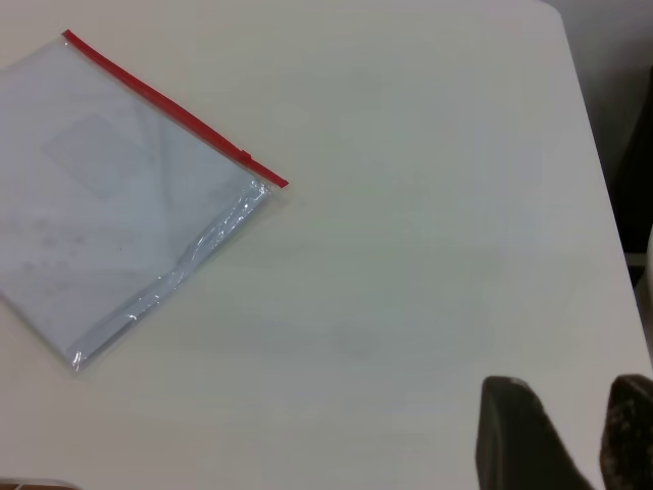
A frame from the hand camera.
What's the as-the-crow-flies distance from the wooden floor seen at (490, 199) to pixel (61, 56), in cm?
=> Not visible.
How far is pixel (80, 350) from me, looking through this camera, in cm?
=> ~48.3 centimeters.
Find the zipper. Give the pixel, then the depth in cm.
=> (168, 102), 61.6 centimeters
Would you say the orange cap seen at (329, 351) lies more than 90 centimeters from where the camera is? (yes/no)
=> Not found.
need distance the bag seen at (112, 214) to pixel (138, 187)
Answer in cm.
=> ~3.5 centimeters.
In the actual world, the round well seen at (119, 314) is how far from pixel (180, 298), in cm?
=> No round well in this image.
